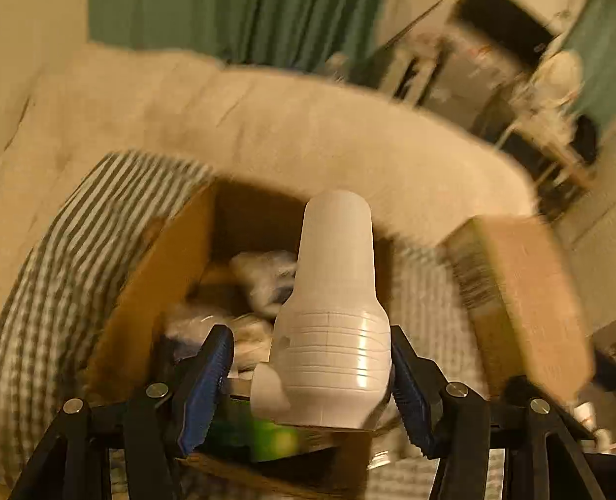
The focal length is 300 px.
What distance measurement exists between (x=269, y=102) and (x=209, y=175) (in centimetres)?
21.0

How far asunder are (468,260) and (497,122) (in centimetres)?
196.8

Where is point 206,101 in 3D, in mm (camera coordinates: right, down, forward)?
(-201, -294, 522)

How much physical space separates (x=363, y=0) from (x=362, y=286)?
90.08 inches

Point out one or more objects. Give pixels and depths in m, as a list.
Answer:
- open brown cardboard carton [154, 291]: 0.266 m
- tapered cap [334, 306]: 0.096 m

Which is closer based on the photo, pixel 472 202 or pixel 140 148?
pixel 140 148

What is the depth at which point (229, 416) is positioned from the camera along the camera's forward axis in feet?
0.800

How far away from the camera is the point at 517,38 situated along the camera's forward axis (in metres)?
1.395

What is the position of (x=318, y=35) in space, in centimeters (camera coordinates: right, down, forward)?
(8.2, -160.0, 183.1)

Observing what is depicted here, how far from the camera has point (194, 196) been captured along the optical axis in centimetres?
29.3

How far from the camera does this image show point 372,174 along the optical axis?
1.705ft

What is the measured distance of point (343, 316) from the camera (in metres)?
0.093

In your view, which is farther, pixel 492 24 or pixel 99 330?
pixel 492 24

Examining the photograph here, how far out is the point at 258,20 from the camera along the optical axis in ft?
5.822

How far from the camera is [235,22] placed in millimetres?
1612

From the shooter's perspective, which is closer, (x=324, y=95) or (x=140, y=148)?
(x=140, y=148)

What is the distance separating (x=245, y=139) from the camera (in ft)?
1.630

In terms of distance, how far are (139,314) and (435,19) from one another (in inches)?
93.79
